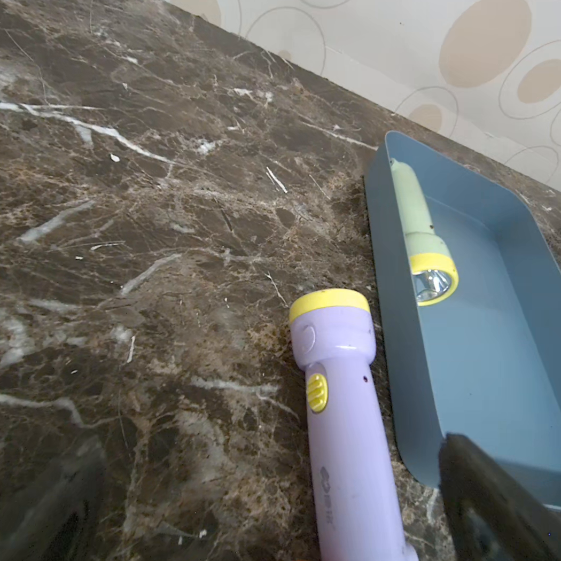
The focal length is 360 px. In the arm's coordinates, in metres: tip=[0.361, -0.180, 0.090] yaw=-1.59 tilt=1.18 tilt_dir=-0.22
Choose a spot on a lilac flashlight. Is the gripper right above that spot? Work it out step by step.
Lilac flashlight: at (363, 544)
Going straight down, the gripper lands at: (187, 495)
Offset right in the image ≈ 0.064 m
Offset up in the image ≈ -0.016 m
Image right, in the arm's axes = (cos(yaw), sin(yaw)) = (cos(-1.59), sin(-1.59)) = (-0.019, -1.000)
Image up, in the arm's axes = (-sin(yaw), cos(yaw)) = (1.000, -0.019)
Move = offset right * image right + offset up * image up = 0.064 * (-0.019, -1.000) + (-0.016) * (1.000, -0.019) = (-0.017, -0.064) m
Goal = tip + move = (0.361, -0.180) + (-0.017, -0.064) = (0.344, -0.244) m
Length of the move = sqrt((-0.017)^2 + (-0.064)^2) = 0.066 m
Lined up (within 0.02 m)? 0.066 >= 0.02, so no
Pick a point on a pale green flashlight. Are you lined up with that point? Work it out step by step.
Pale green flashlight: at (434, 271)
Going straight down, the gripper lands at: (187, 495)
Offset right in the image ≈ 0.140 m
Offset up in the image ≈ 0.123 m
Image right, in the arm's axes = (cos(yaw), sin(yaw)) = (cos(-1.59), sin(-1.59)) = (-0.019, -1.000)
Image up, in the arm's axes = (-sin(yaw), cos(yaw)) = (1.000, -0.019)
Move = offset right * image right + offset up * image up = 0.140 * (-0.019, -1.000) + 0.123 * (1.000, -0.019) = (0.120, -0.142) m
Goal = tip + move = (0.361, -0.180) + (0.120, -0.142) = (0.481, -0.322) m
Length of the move = sqrt(0.120^2 + (-0.142)^2) = 0.186 m
Lined up (within 0.02 m)? 0.186 >= 0.02, so no
